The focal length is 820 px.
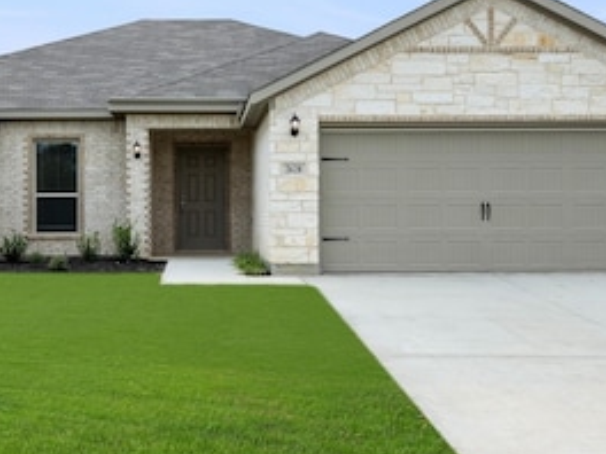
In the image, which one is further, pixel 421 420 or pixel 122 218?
pixel 122 218

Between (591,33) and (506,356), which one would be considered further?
(591,33)

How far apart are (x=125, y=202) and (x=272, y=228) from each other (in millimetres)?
4672

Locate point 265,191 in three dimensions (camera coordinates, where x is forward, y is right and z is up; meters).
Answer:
(14.92, -0.70, 0.67)

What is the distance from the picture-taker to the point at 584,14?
13878 mm

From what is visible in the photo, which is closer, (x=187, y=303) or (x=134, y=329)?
(x=134, y=329)

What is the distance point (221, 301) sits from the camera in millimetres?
11299

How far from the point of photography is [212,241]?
18.7m

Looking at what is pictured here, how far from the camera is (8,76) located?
1884 cm

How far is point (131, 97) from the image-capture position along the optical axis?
53.5 ft

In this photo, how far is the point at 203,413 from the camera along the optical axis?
5779mm

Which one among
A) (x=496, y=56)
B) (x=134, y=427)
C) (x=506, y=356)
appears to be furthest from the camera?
(x=496, y=56)

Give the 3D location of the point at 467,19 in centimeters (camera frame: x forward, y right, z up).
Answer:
(1414, 285, 363)

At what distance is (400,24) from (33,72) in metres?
9.69

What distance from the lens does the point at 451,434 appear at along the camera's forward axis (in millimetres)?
5675

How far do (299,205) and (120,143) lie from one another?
5.39 metres

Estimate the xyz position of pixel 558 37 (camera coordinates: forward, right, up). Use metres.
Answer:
(14.26, 4.46, 3.32)

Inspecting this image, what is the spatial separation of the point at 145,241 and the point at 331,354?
32.4 ft

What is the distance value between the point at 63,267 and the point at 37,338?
7.71m

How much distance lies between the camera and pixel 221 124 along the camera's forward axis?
55.0 feet

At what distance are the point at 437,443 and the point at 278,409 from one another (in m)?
1.19

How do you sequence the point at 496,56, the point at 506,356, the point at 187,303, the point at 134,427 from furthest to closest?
the point at 496,56 > the point at 187,303 > the point at 506,356 > the point at 134,427

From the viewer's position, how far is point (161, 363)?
7380mm
